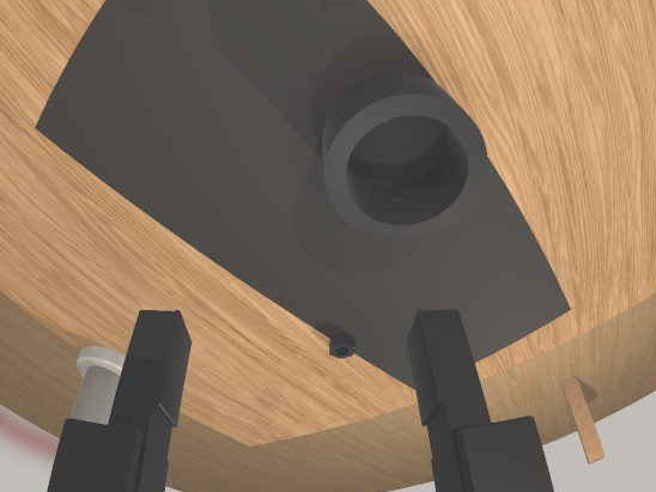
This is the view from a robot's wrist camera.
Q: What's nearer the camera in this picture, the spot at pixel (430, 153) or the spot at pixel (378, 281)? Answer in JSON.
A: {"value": "spot at pixel (430, 153)"}
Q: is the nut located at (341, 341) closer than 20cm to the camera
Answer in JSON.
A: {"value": false}
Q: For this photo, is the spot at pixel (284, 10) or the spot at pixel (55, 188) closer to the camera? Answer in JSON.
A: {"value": "spot at pixel (284, 10)"}
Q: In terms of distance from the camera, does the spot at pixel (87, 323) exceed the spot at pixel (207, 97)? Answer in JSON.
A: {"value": true}
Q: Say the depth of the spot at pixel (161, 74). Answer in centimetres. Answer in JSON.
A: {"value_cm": 21.9}
